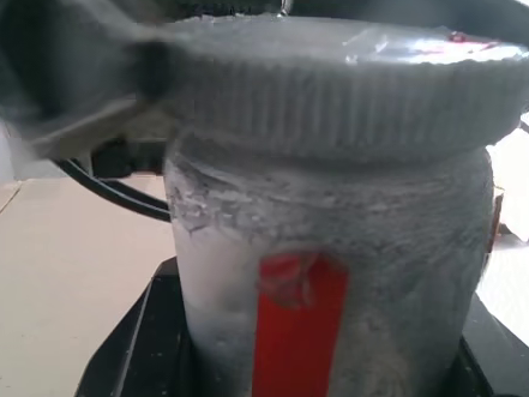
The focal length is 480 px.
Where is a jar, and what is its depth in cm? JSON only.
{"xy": [331, 342], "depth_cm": 5.7}
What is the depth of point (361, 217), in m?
0.054
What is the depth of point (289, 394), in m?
0.059
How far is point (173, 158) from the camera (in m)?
0.062
